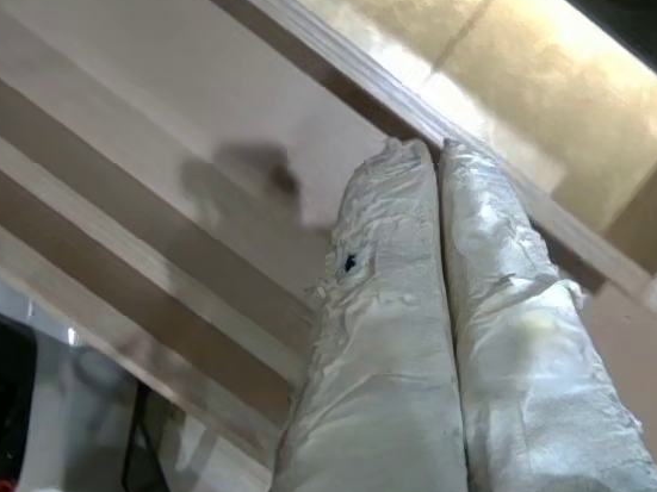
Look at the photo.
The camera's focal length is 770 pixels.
Input: From the camera, how far is the point at (125, 11)? [inches] Round it. Reply in plain English.
Output: That's 22 inches.
Input: For this image, is the point at (180, 32) less than 10 inches away from the camera? Yes or no?
Output: no
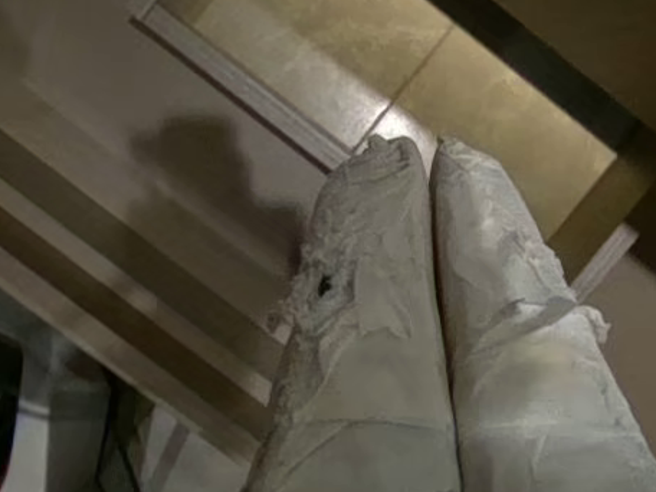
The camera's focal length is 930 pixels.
Input: From the camera, how far is the point at (482, 17)? [inches] Round it. Reply in plain English.
Output: That's 31 inches.
Input: For this image, is the point at (633, 274) less than 20 inches away from the camera? Yes or no?
Output: no
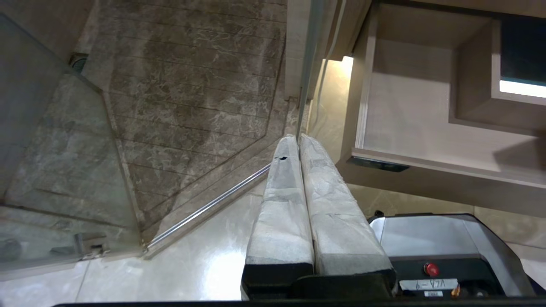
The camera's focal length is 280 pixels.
Input: From the camera, how far is the point at (120, 162)? [inches] Round it. Reply in plain English.
Output: That's 30 inches.
Input: For this image, is the point at (16, 85) less than 46 inches away from the camera? Yes or no?
Output: yes
